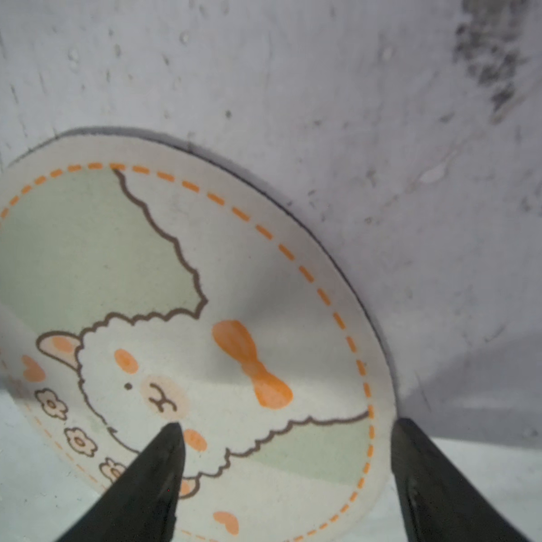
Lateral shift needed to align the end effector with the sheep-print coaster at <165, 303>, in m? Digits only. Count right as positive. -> -0.043
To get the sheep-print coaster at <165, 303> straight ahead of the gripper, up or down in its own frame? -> up
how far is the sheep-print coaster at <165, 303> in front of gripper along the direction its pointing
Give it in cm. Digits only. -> 2.8
